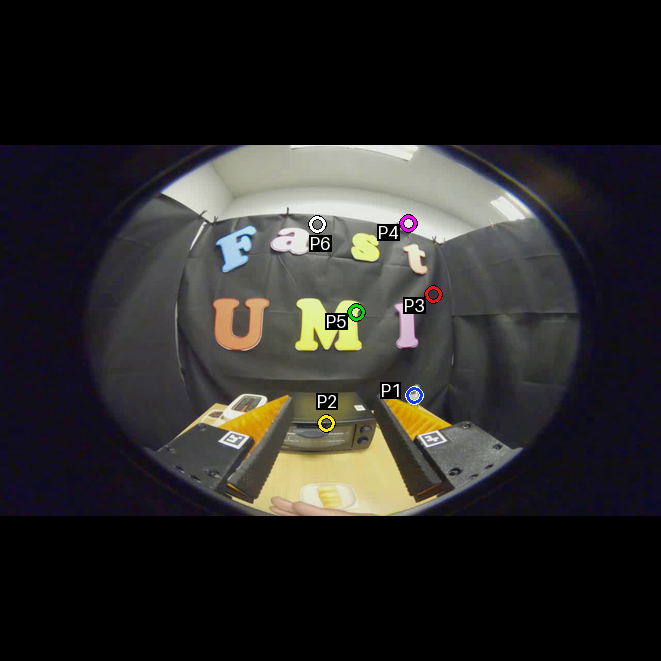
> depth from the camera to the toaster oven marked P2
about 40.2 centimetres
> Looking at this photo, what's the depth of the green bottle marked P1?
about 62.5 centimetres
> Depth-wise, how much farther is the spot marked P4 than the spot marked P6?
about 14.5 centimetres
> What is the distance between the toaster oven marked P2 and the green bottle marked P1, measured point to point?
about 42.6 centimetres
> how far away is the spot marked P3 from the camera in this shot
about 101.5 centimetres
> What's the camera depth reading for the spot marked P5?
about 93.3 centimetres
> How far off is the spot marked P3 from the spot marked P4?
about 85.9 centimetres
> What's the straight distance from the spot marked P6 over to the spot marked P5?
about 79.2 centimetres
